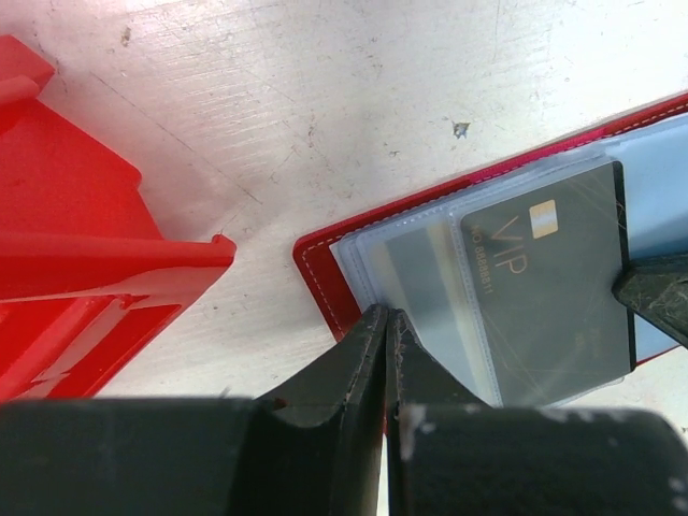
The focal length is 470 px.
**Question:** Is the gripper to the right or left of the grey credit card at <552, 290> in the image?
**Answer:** Left.

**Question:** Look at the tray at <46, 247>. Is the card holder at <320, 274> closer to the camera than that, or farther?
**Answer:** Farther.

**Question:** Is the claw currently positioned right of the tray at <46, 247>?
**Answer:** Yes.

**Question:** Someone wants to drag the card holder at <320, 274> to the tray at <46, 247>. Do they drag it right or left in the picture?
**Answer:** Left.

